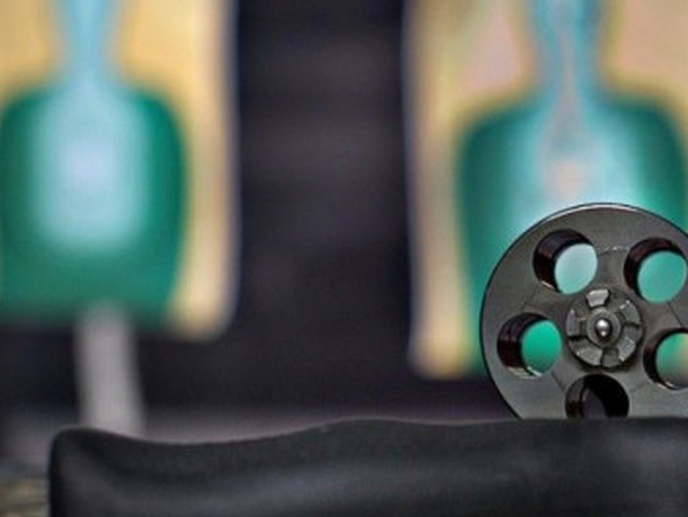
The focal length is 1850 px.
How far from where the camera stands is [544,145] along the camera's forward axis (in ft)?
11.7

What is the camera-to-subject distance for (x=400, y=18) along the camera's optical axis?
4902 mm

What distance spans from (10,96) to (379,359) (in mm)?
1446

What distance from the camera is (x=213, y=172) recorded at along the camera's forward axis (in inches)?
142

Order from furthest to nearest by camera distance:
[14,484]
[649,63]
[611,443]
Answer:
[649,63]
[14,484]
[611,443]

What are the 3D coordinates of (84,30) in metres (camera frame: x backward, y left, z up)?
(-3.60, 0.50, 0.44)

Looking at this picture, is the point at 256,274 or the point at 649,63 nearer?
the point at 649,63

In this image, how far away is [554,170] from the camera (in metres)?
3.57

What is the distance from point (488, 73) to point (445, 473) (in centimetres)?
321

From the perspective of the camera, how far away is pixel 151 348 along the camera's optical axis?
494cm

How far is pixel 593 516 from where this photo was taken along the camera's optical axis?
432 millimetres

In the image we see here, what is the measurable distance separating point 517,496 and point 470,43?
3.23 metres

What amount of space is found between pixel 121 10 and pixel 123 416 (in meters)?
0.84

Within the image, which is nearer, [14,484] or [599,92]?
[14,484]

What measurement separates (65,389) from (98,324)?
890 millimetres

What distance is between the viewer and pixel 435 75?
3681mm

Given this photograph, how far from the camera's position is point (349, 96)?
16.1 feet

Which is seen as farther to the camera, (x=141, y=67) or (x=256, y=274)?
(x=256, y=274)

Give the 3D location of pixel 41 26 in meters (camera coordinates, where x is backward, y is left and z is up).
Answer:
(-3.60, 0.59, 0.45)

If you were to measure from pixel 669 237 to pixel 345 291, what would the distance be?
4277 mm

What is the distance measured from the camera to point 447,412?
4.68m

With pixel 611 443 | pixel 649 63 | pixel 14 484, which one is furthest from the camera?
pixel 649 63

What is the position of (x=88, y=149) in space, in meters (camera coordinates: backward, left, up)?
(-3.66, 0.50, 0.22)
